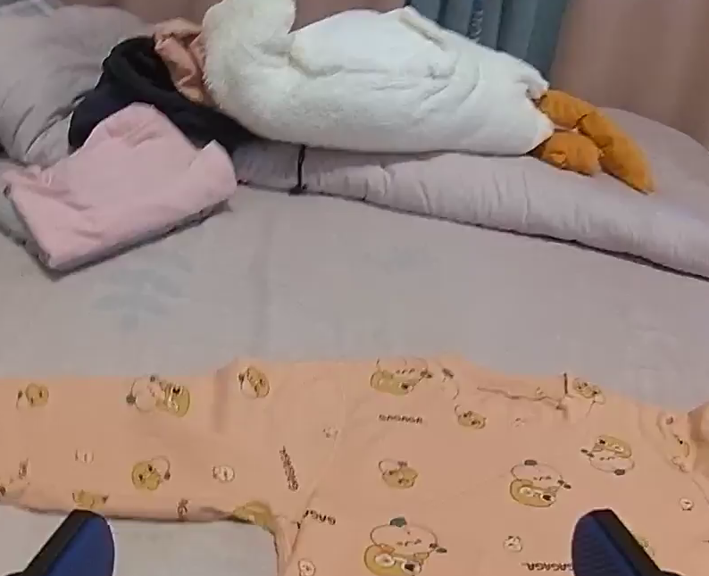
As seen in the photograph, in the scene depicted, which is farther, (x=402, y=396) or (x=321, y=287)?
(x=321, y=287)

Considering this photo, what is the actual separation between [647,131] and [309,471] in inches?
50.76

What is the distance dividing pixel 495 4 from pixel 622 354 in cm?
109.0

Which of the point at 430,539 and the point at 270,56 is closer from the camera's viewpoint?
the point at 430,539

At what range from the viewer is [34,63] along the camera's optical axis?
0.706 metres

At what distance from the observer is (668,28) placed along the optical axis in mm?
1259

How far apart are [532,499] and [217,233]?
17.19 inches

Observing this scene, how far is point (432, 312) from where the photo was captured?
1.738ft

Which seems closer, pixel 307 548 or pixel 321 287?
pixel 307 548

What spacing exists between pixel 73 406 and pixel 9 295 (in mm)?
185

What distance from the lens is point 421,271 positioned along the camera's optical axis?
1.967 ft

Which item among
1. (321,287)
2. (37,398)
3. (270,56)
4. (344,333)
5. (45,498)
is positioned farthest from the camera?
(270,56)

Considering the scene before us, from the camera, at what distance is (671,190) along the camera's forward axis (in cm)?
91.3

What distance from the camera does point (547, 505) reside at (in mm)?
330

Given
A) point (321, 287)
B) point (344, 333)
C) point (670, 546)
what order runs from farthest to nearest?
point (321, 287), point (344, 333), point (670, 546)

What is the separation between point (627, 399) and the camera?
1.445 ft

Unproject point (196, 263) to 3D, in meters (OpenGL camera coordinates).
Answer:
(-0.161, 0.027, -0.543)

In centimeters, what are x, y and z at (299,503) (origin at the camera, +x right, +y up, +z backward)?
(-3.3, -12.7, -30.6)

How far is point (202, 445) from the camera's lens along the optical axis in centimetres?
33.4

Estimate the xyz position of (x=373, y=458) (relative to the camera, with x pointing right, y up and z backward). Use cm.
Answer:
(1.3, -11.2, -35.0)

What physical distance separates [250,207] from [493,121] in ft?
1.201

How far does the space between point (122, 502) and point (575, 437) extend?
33.0cm

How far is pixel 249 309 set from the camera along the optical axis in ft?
1.595
